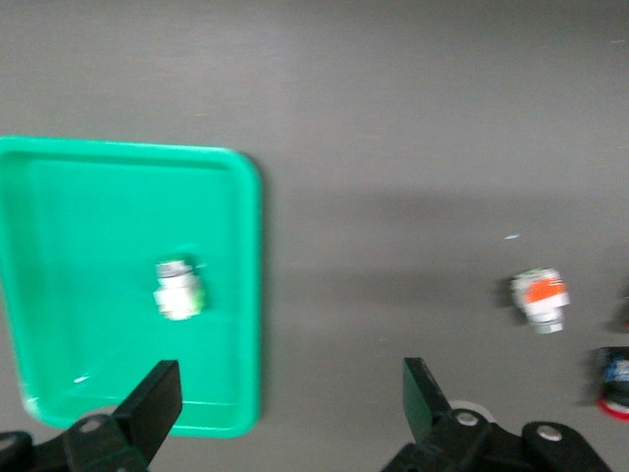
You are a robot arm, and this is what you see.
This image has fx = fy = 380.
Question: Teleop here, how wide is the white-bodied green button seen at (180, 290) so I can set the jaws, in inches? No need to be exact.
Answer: About 2 in.

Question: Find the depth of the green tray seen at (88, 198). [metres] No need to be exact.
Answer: 0.39 m or so.

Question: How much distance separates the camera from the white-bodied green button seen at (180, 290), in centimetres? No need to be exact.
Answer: It's roughly 38 cm from the lens.

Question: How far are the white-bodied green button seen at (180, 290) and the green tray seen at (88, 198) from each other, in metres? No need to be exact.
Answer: 0.14 m

